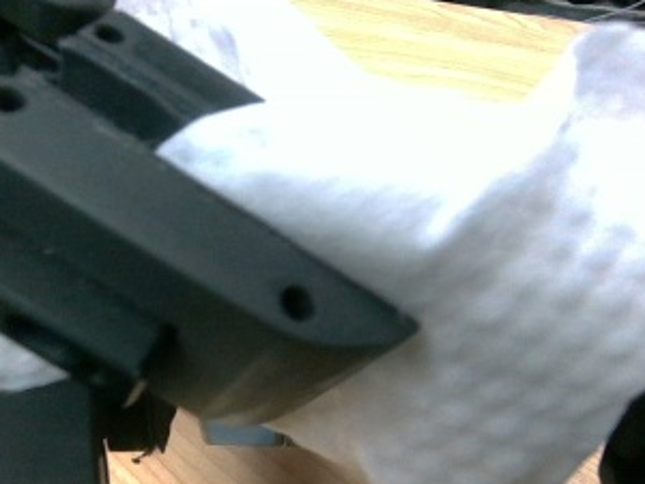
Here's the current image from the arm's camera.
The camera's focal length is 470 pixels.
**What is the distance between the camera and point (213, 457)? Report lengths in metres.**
0.150 m

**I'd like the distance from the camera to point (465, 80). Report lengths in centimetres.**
31.7 cm

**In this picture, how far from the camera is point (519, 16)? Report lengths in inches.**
15.1 in

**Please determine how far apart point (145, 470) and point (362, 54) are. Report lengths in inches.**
12.3 in

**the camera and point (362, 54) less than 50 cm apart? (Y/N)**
Y

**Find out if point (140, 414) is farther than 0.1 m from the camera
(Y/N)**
N

